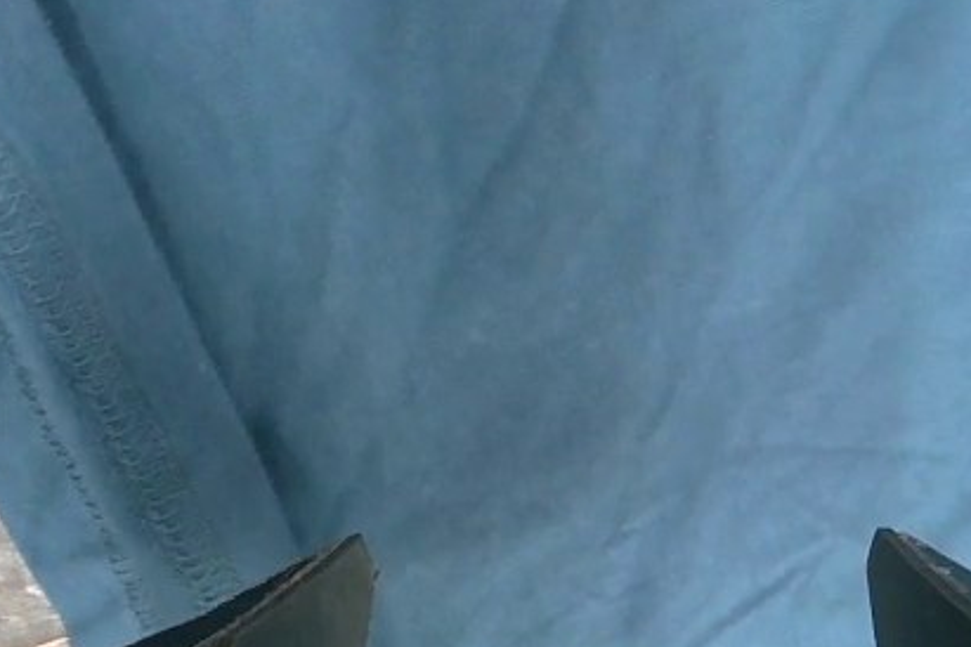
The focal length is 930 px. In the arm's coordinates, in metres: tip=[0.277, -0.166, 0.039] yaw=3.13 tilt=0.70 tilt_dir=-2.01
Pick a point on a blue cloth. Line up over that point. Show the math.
Blue cloth: at (610, 246)
Going straight down, the gripper lands at: (569, 510)
Error right in the image ≈ 0.007 m
Error up in the image ≈ 0.049 m
Image right, in the arm's axes = (cos(yaw), sin(yaw)) = (cos(3.13), sin(3.13)) = (-1.000, 0.012)
Image up, in the arm's axes = (-sin(yaw), cos(yaw)) = (-0.012, -1.000)
Move = error right × image right + error up × image up = 0.007 × (-1.000, 0.012) + 0.049 × (-0.012, -1.000) = (-0.008, -0.049) m
Goal = tip + move = (0.277, -0.166) + (-0.008, -0.049) = (0.269, -0.215) m
Distance to move = √((-0.008)² + (-0.049)²) = 0.050 m
Lined up before the move (within 0.02 m)? 0.050 ≥ 0.02, so no
